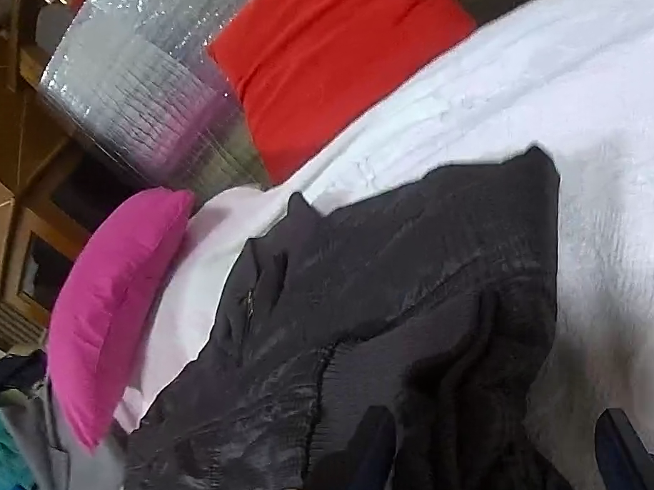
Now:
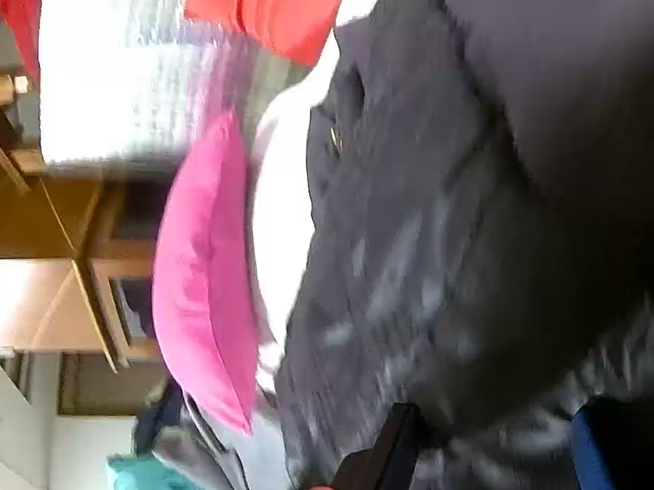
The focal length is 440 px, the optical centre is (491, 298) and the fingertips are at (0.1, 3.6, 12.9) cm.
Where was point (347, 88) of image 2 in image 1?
[274, 269]
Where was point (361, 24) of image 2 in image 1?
[306, 225]
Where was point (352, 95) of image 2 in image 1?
[273, 278]
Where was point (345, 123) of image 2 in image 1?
[261, 298]
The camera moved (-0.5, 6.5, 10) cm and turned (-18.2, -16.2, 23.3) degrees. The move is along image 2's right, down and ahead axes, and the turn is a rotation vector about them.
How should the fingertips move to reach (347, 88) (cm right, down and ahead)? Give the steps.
In image 1: (274, 269)
Lens distortion: too large to triangulate
Depth ~ 26.5 cm
Right of the camera ~ -9.9 cm
Down from the camera ~ -14.4 cm
From the fingertips = (right, down, depth) - fingertips = (-9.9, -14.4, 26.5) - (0.1, 3.6, 12.9) = (-10.0, -18.0, 13.6) cm
Between the fingers? no
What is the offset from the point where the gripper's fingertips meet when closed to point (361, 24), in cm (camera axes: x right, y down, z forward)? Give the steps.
In image 1: (306, 225)
Lens distortion: too large to triangulate
Depth ~ 24.8 cm
Right of the camera ~ -8.9 cm
Down from the camera ~ -18.7 cm
From the fingertips = (right, down, depth) - fingertips = (-8.9, -18.7, 24.8) - (0.1, 3.6, 12.9) = (-9.0, -22.3, 11.9) cm
Between the fingers? no
